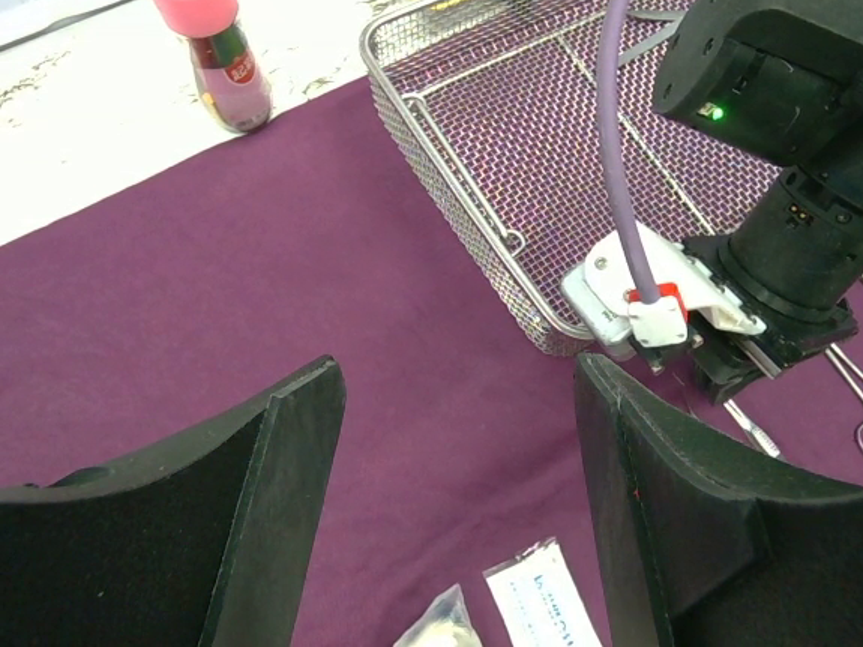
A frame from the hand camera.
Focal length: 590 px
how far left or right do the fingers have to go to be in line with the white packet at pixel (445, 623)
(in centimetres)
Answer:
Left by 1.4 cm
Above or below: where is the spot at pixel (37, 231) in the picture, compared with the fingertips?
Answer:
Above
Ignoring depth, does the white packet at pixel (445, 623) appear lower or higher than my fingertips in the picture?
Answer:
Lower
